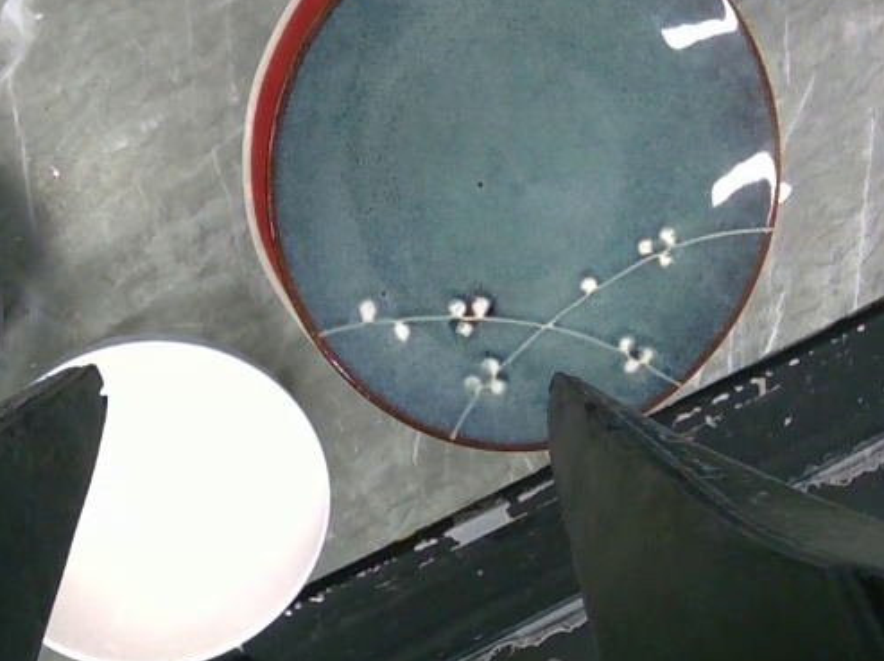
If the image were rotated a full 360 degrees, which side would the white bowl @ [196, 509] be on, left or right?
Left
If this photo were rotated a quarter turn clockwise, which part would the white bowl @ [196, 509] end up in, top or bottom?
Top
